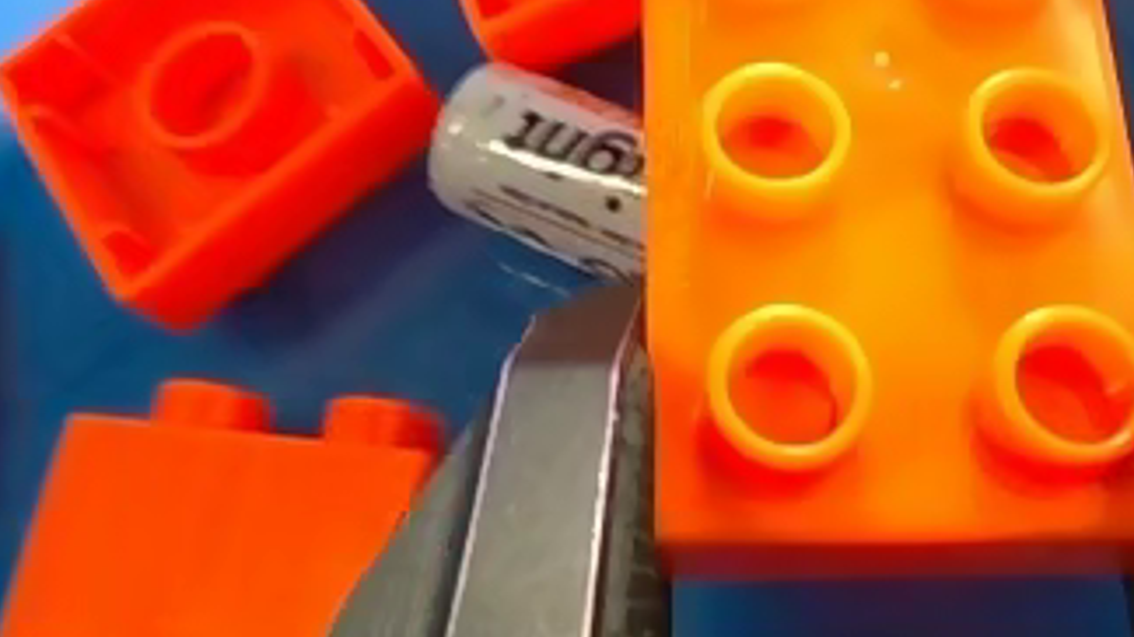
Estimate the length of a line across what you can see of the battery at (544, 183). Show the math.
Physical span ≈ 1.4 cm
Edges: (522, 239), (580, 93)
Span in pixels = √((580 - 522)² + (239 - 93)²) = 157 px
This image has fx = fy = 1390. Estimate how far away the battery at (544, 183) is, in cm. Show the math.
Depth = focal length · physical span / span in pixels = 1390 · 1.4 / 157 = 12.4 cm
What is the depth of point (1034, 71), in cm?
8.6
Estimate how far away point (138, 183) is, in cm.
12.7
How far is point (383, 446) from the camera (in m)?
0.110
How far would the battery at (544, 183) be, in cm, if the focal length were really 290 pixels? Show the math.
Depth = focal length · physical span / span in pixels = 290 · 1.4 / 157 = 2.6 cm
